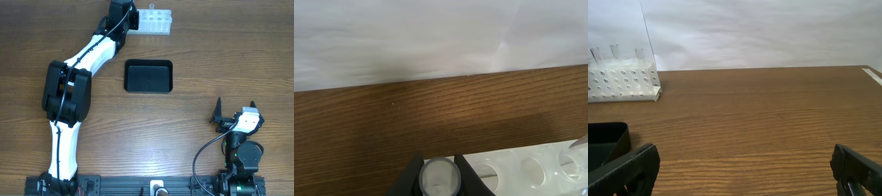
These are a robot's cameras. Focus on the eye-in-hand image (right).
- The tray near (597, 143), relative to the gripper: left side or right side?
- Left.
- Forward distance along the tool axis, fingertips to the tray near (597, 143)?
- ~13.8 cm.
